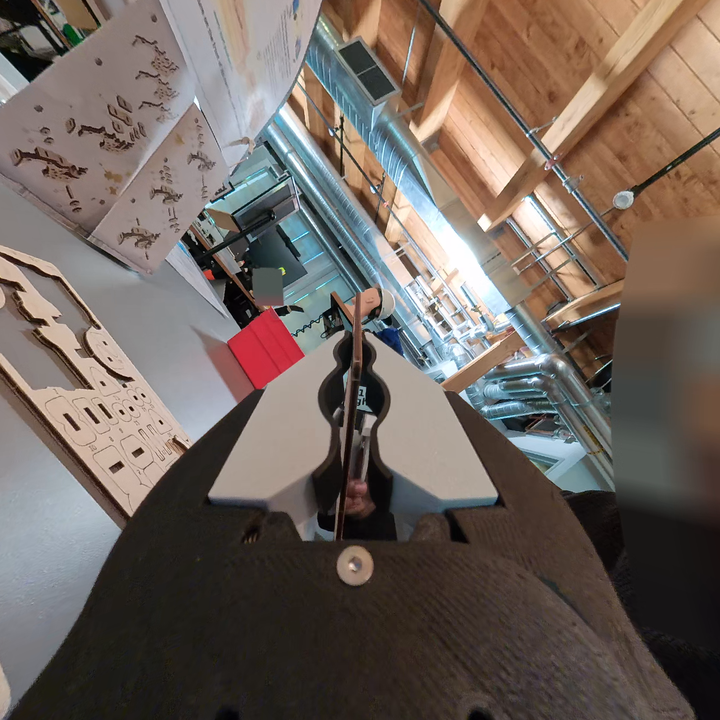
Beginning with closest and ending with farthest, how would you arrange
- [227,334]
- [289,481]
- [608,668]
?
[608,668], [289,481], [227,334]

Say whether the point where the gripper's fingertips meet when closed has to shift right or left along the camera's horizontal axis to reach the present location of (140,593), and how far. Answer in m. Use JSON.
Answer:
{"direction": "left", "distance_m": 0.036}

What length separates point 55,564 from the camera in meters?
0.097

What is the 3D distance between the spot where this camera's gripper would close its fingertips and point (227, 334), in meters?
0.514

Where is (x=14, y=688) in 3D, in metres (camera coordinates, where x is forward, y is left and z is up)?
(0.074, 0.084, -0.080)

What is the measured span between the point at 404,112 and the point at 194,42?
10.863ft

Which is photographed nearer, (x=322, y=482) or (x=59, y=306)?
(x=322, y=482)

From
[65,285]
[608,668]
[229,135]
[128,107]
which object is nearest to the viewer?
[608,668]

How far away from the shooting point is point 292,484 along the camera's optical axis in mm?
67

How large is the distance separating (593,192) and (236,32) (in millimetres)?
3073

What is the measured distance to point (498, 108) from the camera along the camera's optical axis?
268.2cm

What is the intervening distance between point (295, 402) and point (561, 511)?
0.069 meters

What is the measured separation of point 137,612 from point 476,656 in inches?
2.00

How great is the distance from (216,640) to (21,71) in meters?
5.097

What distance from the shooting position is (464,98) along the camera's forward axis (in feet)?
9.494

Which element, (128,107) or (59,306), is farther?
(128,107)

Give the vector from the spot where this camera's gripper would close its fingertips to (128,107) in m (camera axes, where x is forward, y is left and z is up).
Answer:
(0.082, 0.180, 0.182)

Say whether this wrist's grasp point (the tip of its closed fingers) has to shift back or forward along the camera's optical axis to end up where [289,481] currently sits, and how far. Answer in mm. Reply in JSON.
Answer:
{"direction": "back", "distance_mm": 85}

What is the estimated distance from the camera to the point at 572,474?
2.951 metres

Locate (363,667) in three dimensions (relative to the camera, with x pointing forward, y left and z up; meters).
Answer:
(0.040, 0.000, -0.041)

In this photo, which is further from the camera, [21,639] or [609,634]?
[21,639]

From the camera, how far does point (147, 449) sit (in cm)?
17.0

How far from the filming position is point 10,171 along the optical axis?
206mm

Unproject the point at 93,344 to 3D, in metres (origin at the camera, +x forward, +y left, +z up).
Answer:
(0.183, 0.161, 0.010)

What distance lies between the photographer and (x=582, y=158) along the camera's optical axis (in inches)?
92.38

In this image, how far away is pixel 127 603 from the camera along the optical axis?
0.160 feet

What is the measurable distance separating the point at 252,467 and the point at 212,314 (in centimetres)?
58.5
